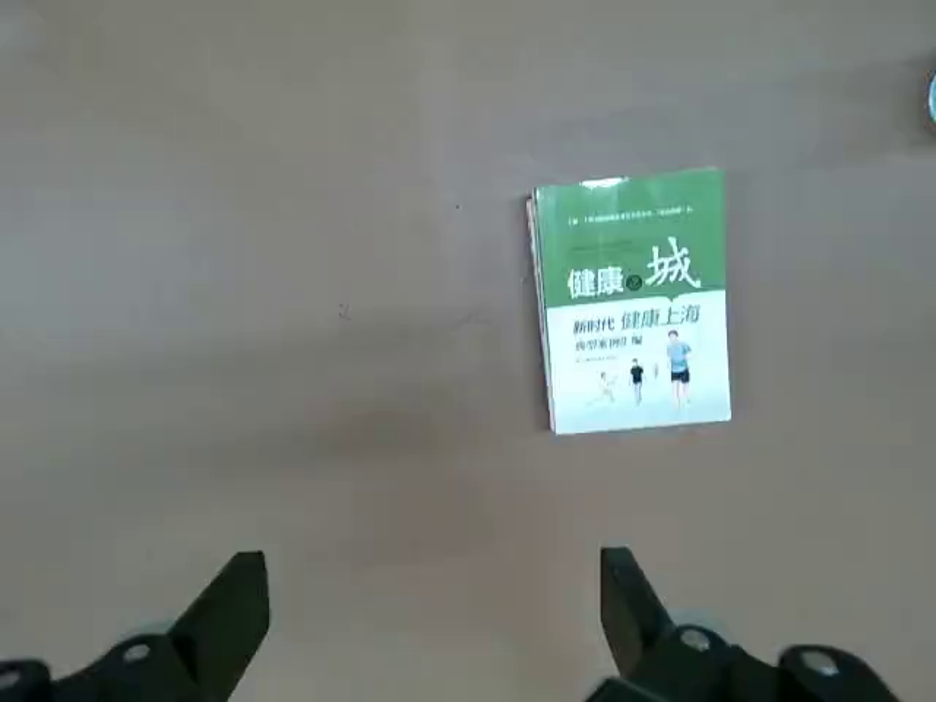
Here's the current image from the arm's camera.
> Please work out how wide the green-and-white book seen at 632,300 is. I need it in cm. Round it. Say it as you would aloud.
eighteen centimetres
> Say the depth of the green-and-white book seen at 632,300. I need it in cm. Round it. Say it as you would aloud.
fifty-four centimetres
